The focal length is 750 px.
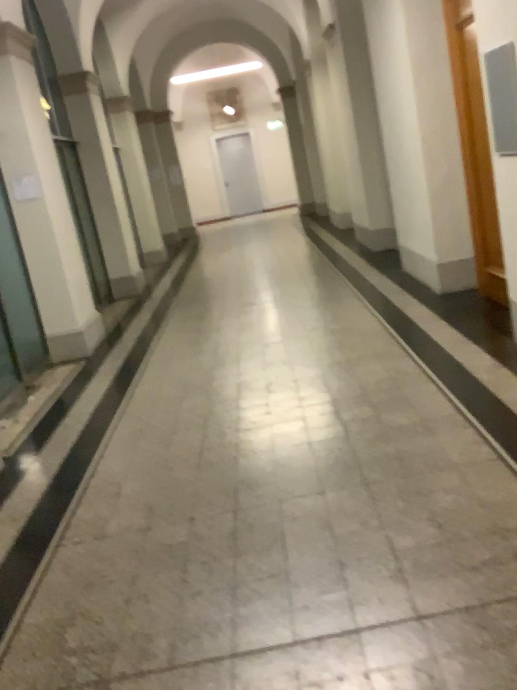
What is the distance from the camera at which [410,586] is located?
256 centimetres

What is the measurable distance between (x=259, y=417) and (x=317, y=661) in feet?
7.45

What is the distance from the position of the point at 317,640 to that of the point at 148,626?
63cm

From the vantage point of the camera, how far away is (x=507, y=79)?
411 centimetres

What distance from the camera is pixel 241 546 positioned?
10.0 ft

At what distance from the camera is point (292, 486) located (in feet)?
11.5

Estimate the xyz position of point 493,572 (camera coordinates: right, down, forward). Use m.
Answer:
(0.79, 0.76, 2.54)

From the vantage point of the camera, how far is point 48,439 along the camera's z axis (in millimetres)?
4819

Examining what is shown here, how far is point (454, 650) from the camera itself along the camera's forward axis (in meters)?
2.21

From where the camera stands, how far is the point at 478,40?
4.49 meters

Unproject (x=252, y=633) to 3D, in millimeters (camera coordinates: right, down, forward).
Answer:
(-18, 936, 2489)

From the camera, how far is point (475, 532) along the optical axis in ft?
9.18

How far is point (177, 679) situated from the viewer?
2.35m

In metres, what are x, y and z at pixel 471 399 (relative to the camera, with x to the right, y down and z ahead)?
(1.15, 0.30, 4.06)

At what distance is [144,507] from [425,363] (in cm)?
211
